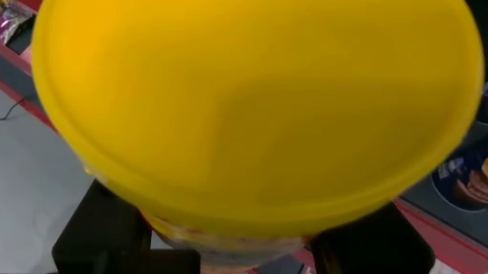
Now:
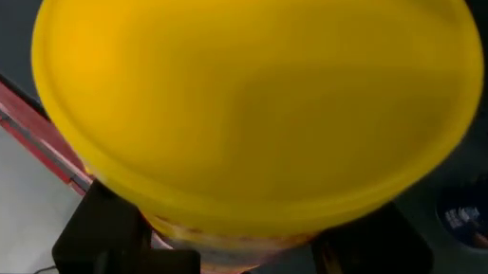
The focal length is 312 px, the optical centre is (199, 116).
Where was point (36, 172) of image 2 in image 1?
[57, 148]
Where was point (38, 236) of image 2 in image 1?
[62, 207]
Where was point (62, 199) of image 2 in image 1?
[84, 172]
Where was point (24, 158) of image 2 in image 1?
[44, 136]
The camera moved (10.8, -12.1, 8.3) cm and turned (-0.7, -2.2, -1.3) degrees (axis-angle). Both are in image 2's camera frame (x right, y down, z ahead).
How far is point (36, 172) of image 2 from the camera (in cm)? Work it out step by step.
Same point in image 1: (57, 148)
Lens distortion: small
Without the rotation = (57, 148) rotated by (0.7, 2.2, 1.3) degrees = (71, 141)
Shift in x = 71 - 36 = 35 px
Pixels from centre = 71 - 199 = -128 px
Depth = (focal length · move right - pixels from centre · move ahead) / shift = (312 · 10.8 - (-128) · 8.3) / 35 = (3369.6 - (-1062.4)) / 35 = 4432 / 35 = 126.6 cm
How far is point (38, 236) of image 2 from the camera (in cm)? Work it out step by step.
Same point in image 1: (62, 207)
Lens distortion: small
Without the rotation = (62, 207) rotated by (0.7, 2.2, 1.3) degrees = (75, 199)
Shift in x = 75 - 38 = 37 px
Pixels from centre = 75 - 199 = -124 px
Depth = (focal length · move right - pixels from centre · move ahead) / shift = (312 · 10.8 - (-124) · 8.3) / 37 = (3369.6 - (-1029.2)) / 37 = 4398.8 / 37 = 118.9 cm
